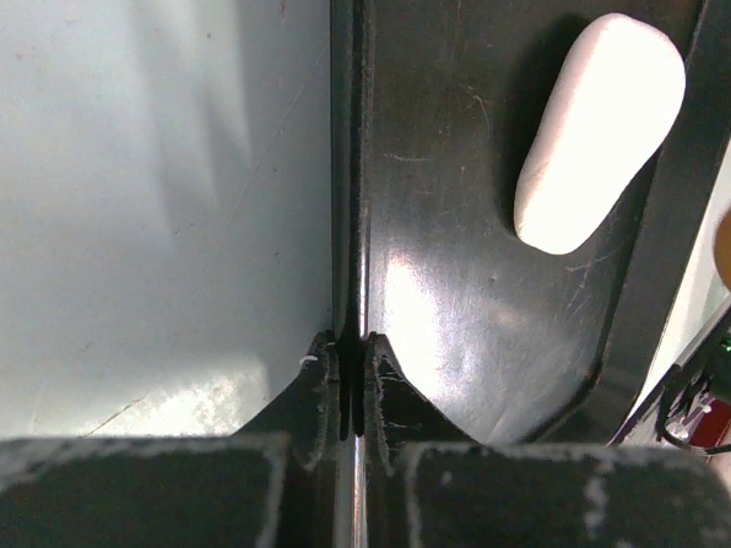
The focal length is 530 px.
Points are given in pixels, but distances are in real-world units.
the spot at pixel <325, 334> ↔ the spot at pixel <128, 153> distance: 7.1 cm
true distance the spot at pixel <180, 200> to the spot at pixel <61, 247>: 2.4 cm
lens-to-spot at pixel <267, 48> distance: 10.8 cm
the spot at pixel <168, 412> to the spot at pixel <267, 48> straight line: 8.5 cm
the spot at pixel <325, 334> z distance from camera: 14.6 cm
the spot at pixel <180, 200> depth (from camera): 10.7 cm
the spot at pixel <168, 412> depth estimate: 12.4 cm
